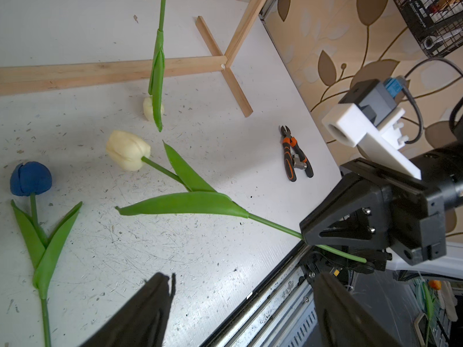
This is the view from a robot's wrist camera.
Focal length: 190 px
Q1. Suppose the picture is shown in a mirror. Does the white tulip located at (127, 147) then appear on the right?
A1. yes

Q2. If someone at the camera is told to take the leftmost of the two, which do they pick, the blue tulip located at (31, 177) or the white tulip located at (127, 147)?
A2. the blue tulip

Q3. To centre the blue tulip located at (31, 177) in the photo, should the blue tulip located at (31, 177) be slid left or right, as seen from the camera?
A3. right

